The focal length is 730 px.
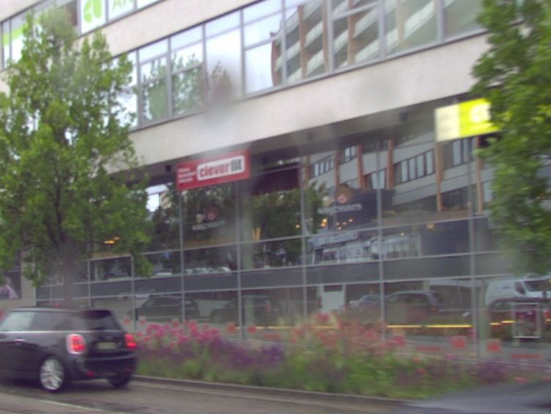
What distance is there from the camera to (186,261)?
32182 millimetres

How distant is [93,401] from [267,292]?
1605cm

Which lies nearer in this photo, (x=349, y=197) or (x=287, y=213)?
(x=349, y=197)

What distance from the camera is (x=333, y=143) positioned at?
25.5 meters

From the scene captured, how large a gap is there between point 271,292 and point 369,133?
6.30 metres

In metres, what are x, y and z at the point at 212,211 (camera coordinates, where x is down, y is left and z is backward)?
(0.17, 2.27, -26.66)

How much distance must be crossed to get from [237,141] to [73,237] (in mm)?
6262

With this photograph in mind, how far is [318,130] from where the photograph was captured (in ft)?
76.8

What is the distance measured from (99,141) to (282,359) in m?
12.5

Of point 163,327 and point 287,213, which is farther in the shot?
point 287,213

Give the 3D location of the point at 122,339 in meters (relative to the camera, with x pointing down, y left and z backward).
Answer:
(2.05, 2.42, -11.40)

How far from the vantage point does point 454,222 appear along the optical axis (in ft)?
74.6

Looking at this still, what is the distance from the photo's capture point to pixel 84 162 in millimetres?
21302

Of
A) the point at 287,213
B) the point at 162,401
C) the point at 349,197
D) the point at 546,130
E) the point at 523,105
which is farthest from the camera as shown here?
the point at 287,213

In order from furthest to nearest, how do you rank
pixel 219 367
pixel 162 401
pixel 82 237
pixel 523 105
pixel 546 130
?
1. pixel 82 237
2. pixel 546 130
3. pixel 523 105
4. pixel 219 367
5. pixel 162 401

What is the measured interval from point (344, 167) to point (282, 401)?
1324cm

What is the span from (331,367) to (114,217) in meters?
13.0

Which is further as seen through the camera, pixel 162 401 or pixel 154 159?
pixel 154 159

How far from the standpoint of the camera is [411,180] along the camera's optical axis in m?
23.1

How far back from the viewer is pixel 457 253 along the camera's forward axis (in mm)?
21528

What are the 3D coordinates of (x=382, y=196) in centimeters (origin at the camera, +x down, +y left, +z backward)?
(-27, -309, -2306)

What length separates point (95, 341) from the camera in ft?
36.4

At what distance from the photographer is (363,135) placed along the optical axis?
2444 cm
